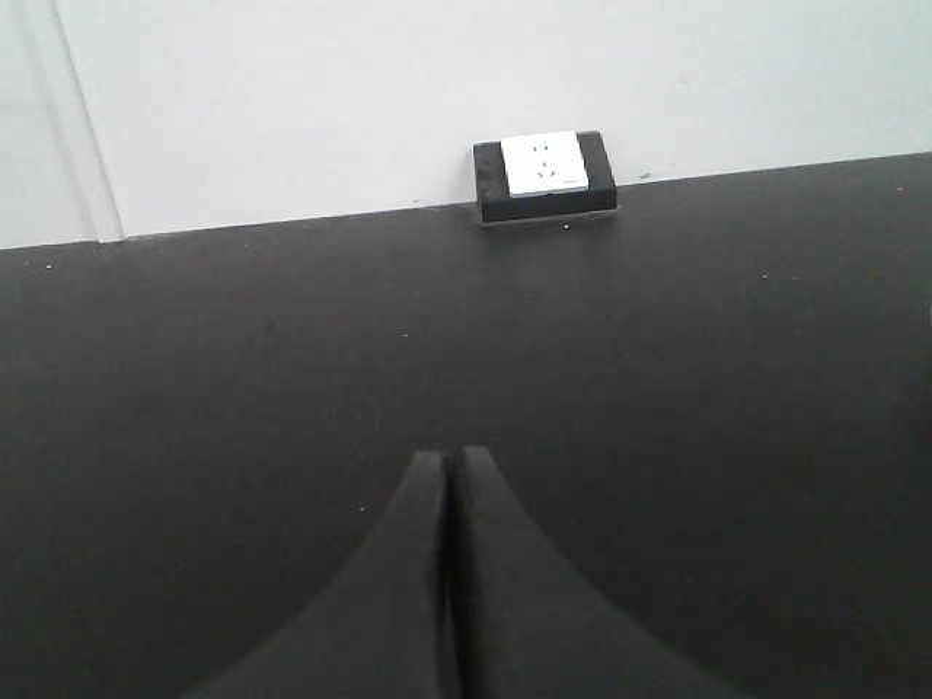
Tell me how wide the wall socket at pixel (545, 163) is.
Maybe 8.6 cm.
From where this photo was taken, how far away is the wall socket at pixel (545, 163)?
80.0 cm, roughly.
